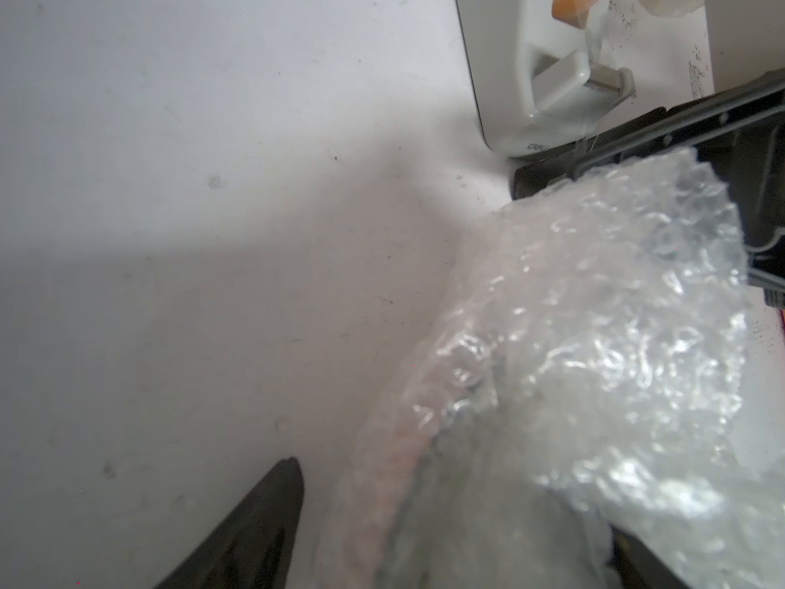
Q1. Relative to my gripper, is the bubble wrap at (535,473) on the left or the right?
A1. right

